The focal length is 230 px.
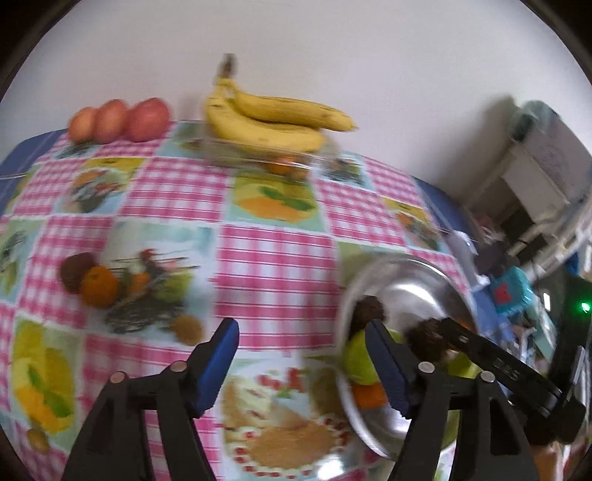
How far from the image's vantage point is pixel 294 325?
19.5 cm

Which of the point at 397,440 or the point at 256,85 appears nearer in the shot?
the point at 397,440

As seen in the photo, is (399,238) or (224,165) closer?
(224,165)

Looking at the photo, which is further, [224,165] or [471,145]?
[471,145]

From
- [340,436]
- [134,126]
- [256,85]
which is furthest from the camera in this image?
[256,85]

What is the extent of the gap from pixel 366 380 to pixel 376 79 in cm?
44.0

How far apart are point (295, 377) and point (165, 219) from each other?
0.638ft

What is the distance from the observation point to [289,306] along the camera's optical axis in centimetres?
20.2

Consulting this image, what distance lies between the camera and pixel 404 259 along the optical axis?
0.240 m

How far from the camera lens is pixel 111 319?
5.47 inches

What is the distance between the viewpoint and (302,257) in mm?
229

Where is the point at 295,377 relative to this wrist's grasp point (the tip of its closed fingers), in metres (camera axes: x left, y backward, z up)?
(0.004, -0.039, -0.061)

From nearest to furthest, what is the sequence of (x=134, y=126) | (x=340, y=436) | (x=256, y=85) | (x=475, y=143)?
(x=340, y=436)
(x=134, y=126)
(x=256, y=85)
(x=475, y=143)

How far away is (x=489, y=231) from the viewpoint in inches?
18.14

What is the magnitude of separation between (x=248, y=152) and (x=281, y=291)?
0.538ft

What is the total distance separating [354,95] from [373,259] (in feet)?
0.986

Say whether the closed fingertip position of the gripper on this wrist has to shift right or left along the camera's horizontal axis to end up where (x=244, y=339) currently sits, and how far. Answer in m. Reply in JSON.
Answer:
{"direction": "left", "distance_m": 0.045}

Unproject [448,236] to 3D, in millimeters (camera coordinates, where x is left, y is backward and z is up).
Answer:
(-285, -367, 45)

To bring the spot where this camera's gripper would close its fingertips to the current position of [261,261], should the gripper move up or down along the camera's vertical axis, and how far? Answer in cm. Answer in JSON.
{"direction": "up", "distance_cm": 3.4}

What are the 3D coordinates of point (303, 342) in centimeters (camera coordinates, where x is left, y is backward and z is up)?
(-0.3, -18.8, -7.2)

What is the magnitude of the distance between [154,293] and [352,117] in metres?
0.418

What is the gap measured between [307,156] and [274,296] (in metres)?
0.178

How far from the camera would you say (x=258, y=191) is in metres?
0.264

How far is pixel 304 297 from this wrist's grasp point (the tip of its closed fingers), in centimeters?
8.0

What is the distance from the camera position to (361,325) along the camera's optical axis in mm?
184

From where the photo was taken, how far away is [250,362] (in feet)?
0.542

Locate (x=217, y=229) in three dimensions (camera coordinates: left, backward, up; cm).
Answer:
(8.2, -21.4, 3.1)
